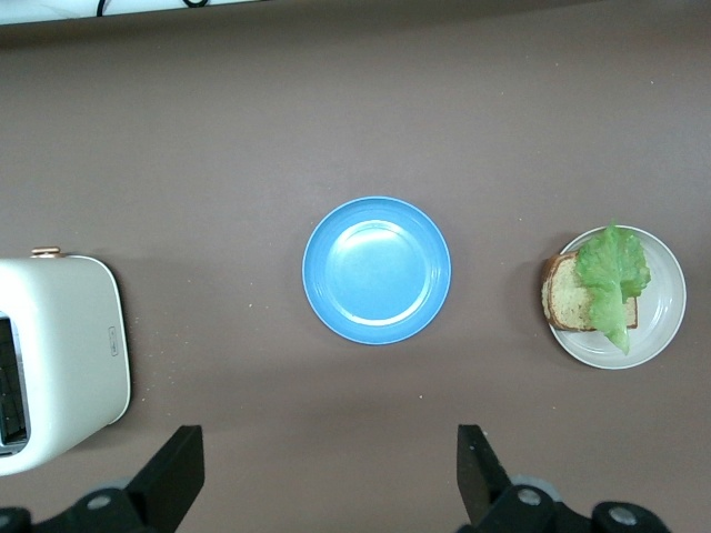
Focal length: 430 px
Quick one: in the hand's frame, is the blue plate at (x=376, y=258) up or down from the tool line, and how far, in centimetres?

4.2 cm up.

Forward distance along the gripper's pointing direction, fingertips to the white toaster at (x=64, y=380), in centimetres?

28.4 cm.

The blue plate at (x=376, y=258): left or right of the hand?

Right.

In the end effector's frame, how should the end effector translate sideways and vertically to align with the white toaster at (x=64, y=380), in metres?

0.304 m to the left, 0.079 m down.

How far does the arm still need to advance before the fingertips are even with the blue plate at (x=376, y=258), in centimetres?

43.5 cm.

